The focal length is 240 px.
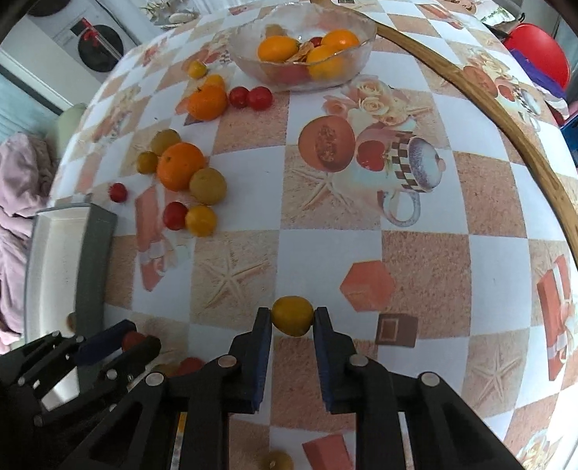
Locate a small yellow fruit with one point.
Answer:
(275,465)

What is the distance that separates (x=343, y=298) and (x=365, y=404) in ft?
0.28

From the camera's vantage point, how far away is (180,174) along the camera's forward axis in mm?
157

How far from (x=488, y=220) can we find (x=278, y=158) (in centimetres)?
15.8

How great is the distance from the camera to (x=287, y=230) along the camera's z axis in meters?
0.15

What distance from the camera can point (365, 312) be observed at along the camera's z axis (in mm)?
130

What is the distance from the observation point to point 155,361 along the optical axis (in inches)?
5.86

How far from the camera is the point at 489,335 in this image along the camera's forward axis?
10.6 centimetres

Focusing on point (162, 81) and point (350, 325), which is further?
point (162, 81)

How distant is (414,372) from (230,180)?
18.1 cm

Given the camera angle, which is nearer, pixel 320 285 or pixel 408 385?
pixel 408 385

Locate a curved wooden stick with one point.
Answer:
(492, 117)

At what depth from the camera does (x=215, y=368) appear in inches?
2.65

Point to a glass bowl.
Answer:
(303, 53)

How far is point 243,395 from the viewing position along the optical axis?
60 millimetres

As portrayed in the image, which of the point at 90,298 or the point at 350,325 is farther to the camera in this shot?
the point at 90,298

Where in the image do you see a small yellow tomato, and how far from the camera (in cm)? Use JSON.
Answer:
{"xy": [292, 316], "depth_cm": 10.9}

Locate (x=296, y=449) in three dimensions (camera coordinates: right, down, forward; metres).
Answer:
(0.005, 0.141, 0.113)

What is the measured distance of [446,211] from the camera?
0.441 ft

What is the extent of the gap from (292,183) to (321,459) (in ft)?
0.63

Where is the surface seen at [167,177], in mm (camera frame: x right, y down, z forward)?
(-89, -43, 157)
